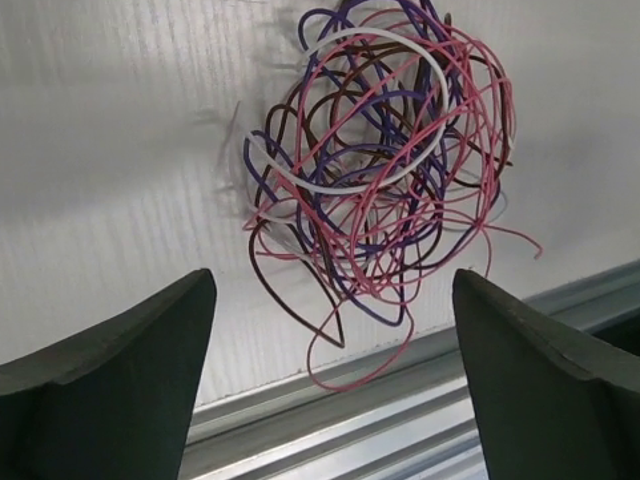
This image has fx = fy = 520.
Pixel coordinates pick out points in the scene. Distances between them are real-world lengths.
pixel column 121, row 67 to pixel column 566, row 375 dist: 16.7 centimetres
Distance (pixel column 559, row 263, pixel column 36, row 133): 29.0 centimetres
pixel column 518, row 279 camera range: 31.1 centimetres
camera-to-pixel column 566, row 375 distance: 7.7 centimetres
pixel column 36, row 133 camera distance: 17.7 centimetres
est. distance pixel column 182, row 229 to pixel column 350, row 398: 14.1 centimetres
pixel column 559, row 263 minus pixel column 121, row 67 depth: 14.2 centimetres
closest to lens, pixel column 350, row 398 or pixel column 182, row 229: Pixel column 182, row 229
